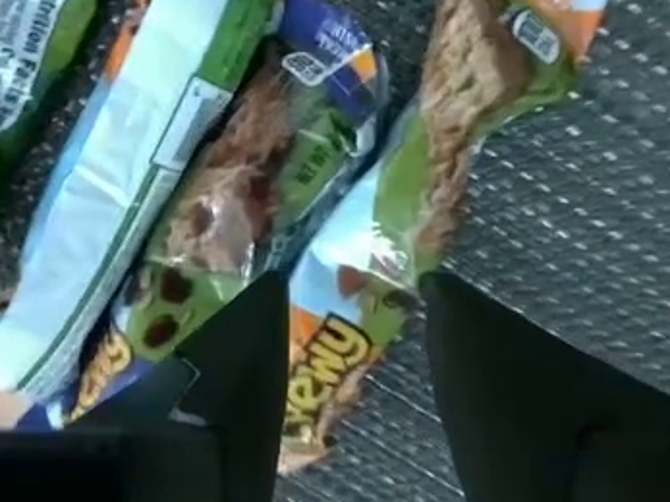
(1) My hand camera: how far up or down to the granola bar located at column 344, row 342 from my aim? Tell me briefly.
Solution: Looks like 0.022 meters down.
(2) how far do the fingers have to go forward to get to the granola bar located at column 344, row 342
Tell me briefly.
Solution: The granola bar located at column 344, row 342: 0.020 meters.
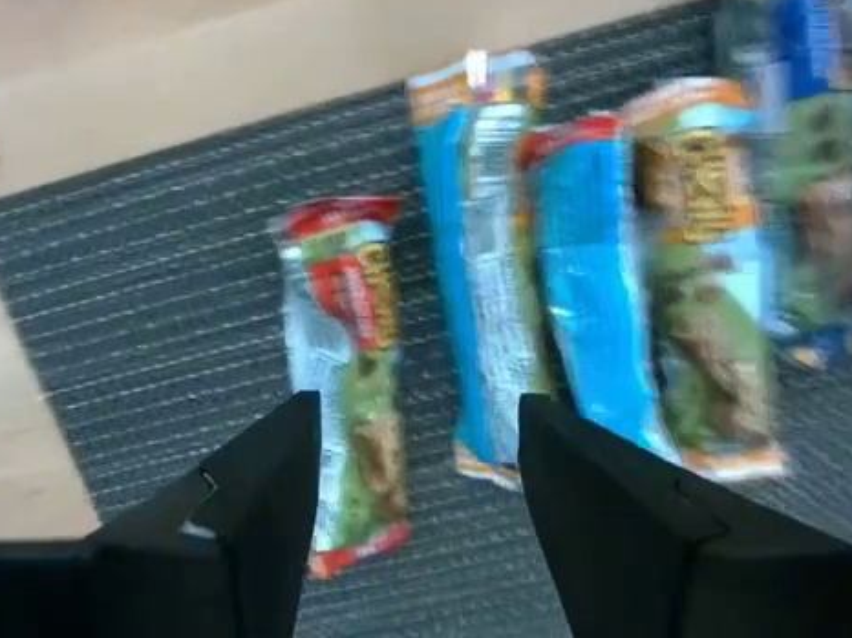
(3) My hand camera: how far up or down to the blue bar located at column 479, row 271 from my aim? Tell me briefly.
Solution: Looks like 0.007 meters up.
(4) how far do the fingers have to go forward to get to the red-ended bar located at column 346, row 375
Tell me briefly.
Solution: The red-ended bar located at column 346, row 375: 0.076 meters.
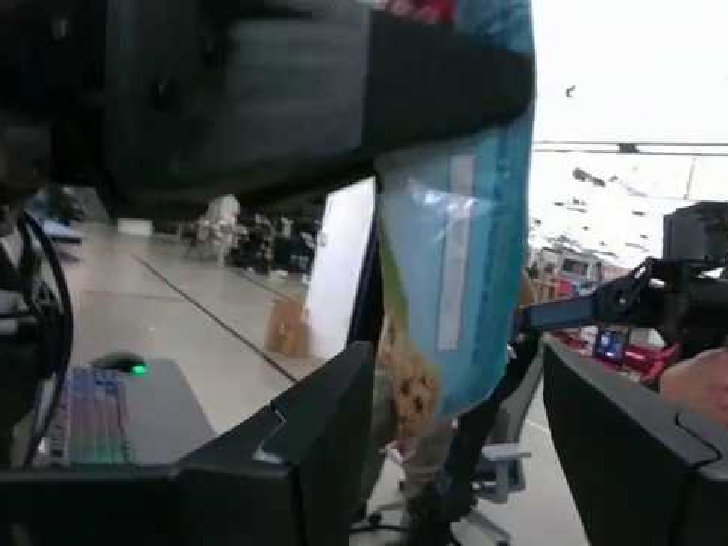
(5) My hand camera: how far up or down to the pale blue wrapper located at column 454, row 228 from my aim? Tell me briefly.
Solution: Looks like 0.029 meters up.
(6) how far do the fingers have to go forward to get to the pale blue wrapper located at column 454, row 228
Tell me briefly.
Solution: The pale blue wrapper located at column 454, row 228: 0.008 meters.
